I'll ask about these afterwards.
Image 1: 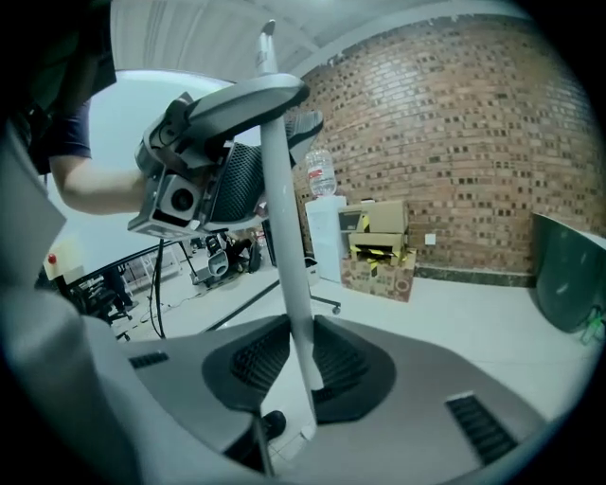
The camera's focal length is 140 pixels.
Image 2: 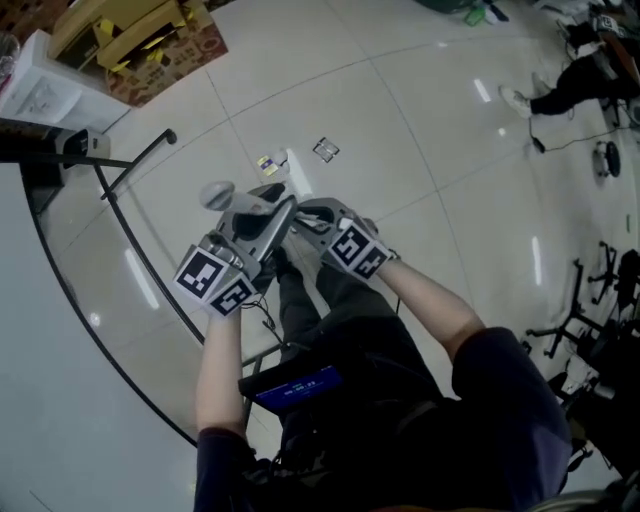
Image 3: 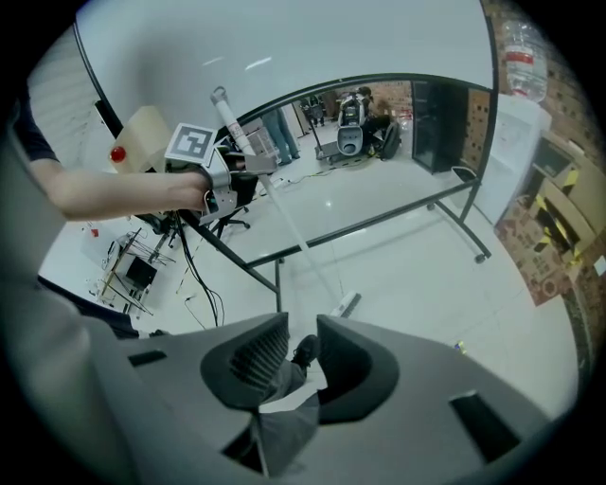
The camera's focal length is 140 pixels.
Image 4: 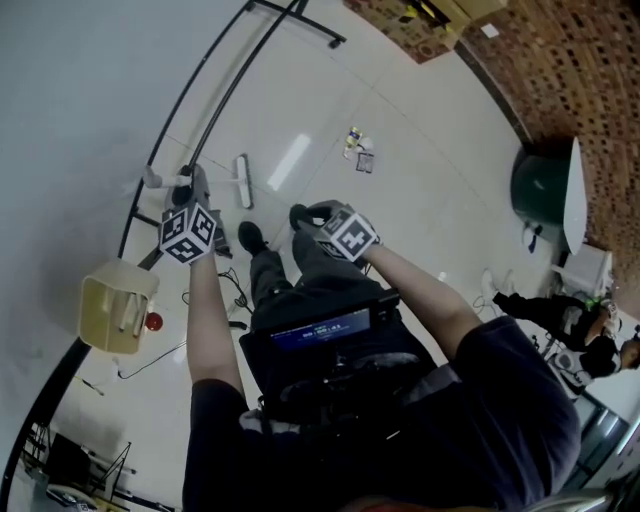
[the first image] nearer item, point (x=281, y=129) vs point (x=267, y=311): point (x=281, y=129)
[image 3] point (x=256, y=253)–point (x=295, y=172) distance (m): 1.373
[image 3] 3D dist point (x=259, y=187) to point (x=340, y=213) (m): 1.521
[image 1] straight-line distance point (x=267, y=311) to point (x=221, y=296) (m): 0.742
